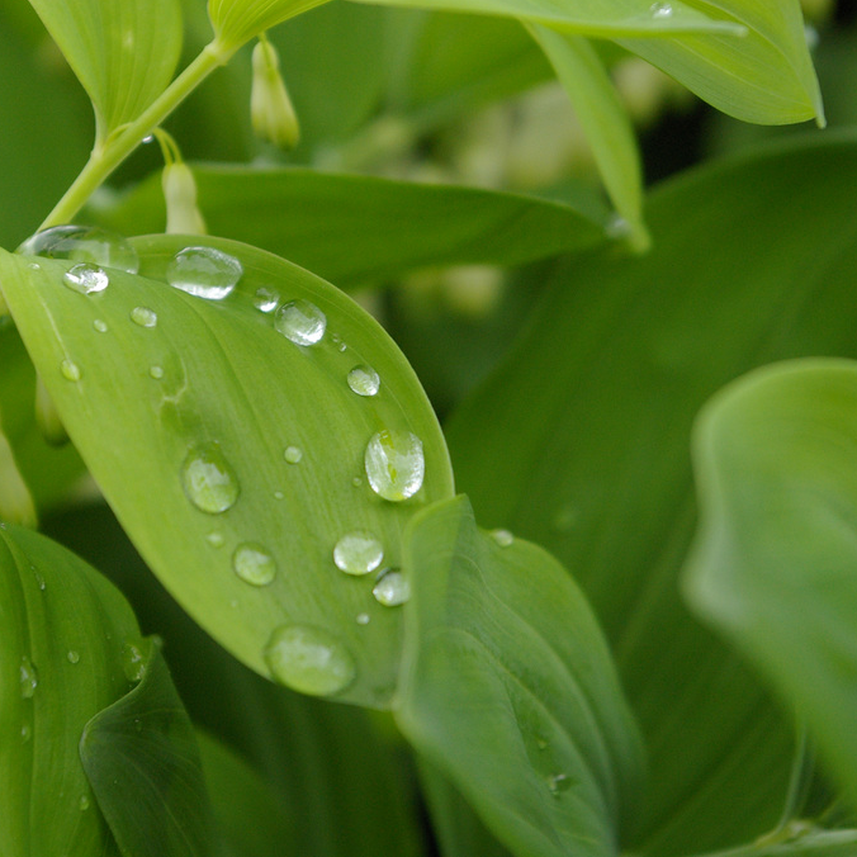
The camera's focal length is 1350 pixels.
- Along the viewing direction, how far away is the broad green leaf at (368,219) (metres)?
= 0.19
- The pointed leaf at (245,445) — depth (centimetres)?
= 13
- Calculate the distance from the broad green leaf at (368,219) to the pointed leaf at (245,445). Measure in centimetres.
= 7
